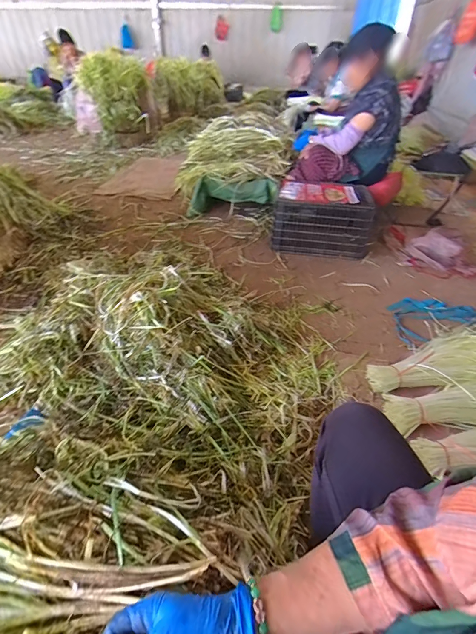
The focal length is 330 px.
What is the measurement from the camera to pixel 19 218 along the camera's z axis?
1.474m

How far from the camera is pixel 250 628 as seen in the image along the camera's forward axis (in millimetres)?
281

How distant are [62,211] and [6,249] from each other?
1.854ft

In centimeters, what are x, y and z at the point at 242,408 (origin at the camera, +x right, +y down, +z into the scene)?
(1.3, 24.8, 88.6)

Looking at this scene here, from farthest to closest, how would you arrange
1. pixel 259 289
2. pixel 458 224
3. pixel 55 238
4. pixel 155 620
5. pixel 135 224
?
pixel 458 224, pixel 135 224, pixel 55 238, pixel 259 289, pixel 155 620

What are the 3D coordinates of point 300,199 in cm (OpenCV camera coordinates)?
(30.1, -56.5, 155.2)

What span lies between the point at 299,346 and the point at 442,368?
44.1 centimetres

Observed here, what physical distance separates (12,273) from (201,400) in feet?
3.575

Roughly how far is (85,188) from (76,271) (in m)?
1.198

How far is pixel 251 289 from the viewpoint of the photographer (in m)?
1.403

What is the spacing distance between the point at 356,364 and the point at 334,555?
33.41 inches

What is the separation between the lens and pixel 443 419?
935 millimetres

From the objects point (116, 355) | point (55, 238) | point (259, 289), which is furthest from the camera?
point (55, 238)

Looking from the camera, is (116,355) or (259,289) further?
(259,289)

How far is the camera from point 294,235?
160.8 cm

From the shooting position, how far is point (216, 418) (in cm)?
82.4

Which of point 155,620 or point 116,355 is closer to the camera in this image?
point 155,620

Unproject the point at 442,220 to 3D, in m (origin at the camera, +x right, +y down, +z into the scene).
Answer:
(1.296, -0.613, 2.047)

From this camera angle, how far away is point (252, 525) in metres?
0.611

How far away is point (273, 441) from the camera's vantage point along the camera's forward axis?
847mm

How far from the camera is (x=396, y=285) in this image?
149.0 centimetres

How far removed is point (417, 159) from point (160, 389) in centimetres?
194.8

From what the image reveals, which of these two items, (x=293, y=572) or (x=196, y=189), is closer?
(x=293, y=572)
